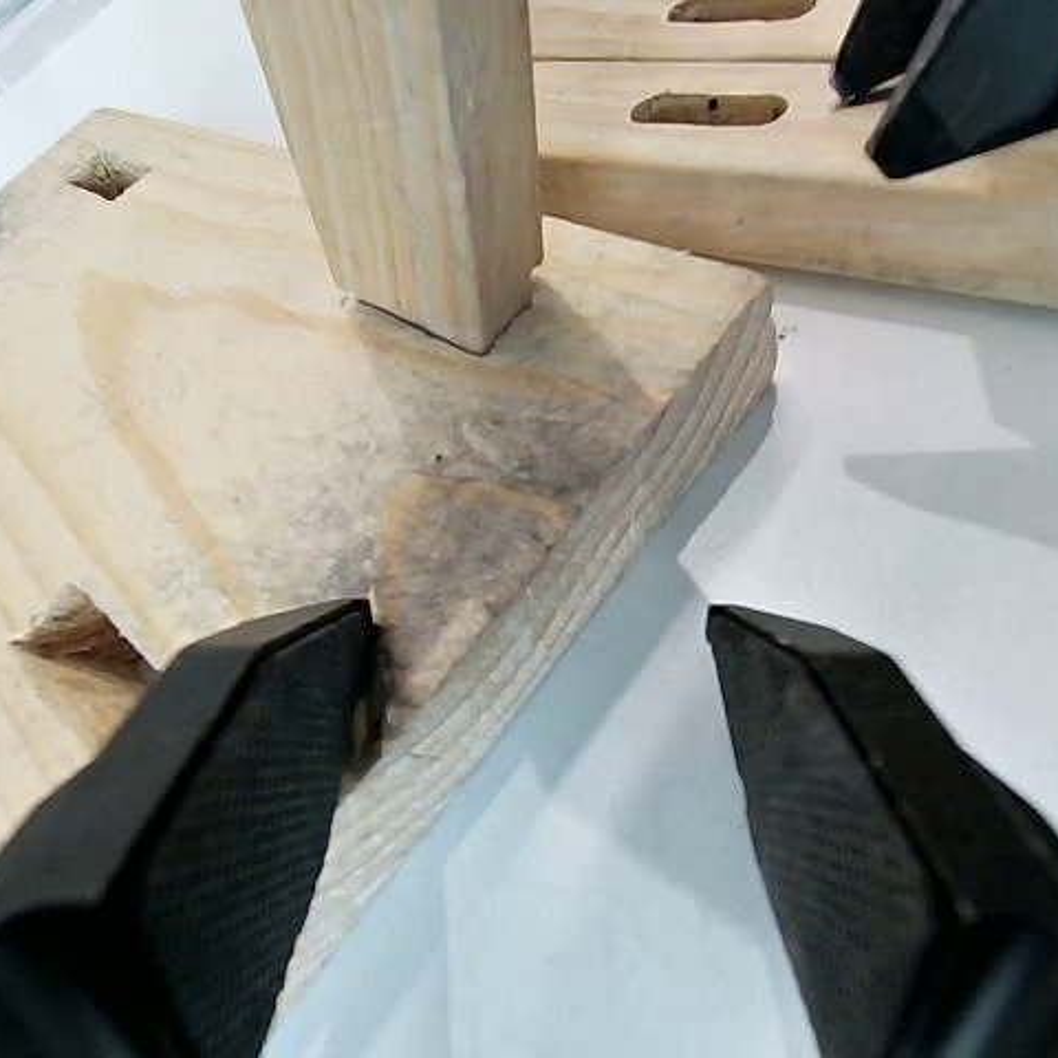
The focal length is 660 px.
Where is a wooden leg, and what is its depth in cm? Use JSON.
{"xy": [402, 98], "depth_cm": 9.2}
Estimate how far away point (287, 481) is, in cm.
11.1
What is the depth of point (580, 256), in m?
0.12
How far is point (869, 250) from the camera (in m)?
0.14
